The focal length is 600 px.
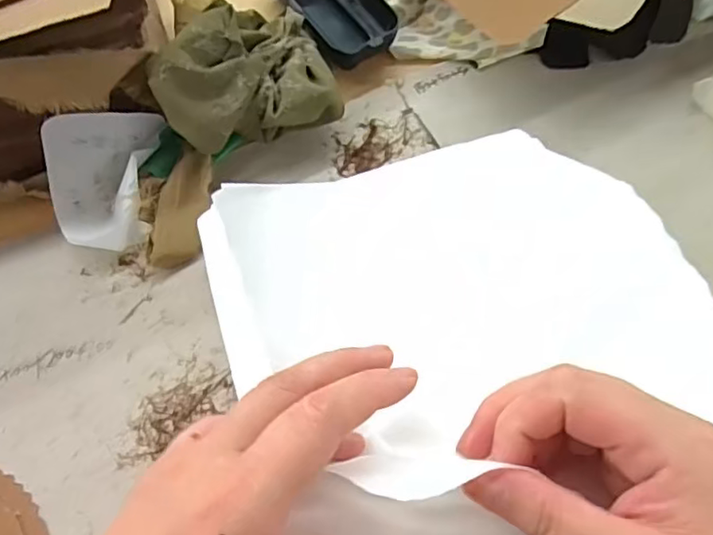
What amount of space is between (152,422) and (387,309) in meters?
0.135

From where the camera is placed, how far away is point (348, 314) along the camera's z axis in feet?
0.905

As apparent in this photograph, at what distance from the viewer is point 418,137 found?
389 millimetres

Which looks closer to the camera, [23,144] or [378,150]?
[23,144]

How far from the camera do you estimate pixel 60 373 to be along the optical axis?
1.007 feet

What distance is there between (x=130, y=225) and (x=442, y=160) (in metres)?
0.183

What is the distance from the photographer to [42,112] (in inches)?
12.59

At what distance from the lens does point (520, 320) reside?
289 mm

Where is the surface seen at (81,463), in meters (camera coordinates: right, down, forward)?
(-0.140, 0.099, 0.286)

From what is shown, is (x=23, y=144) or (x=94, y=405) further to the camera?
(x=23, y=144)

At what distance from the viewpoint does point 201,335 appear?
1.049 feet

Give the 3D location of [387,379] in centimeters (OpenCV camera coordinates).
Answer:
(1.1, 4.1, 21.8)

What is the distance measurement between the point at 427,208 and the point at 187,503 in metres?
0.191

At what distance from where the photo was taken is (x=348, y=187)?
1.021 feet

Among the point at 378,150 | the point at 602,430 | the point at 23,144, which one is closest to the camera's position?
the point at 602,430

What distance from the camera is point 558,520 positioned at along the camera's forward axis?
0.200 metres

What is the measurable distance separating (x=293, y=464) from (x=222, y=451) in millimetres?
26

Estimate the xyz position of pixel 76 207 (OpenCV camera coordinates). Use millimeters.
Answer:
(-167, -36, 345)

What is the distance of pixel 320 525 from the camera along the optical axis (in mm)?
236

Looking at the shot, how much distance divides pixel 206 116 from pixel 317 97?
0.066 metres

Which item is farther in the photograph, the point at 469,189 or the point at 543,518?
the point at 469,189

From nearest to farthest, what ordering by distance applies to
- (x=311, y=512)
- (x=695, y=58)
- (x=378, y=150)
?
1. (x=311, y=512)
2. (x=378, y=150)
3. (x=695, y=58)

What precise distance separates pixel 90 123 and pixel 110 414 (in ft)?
0.536
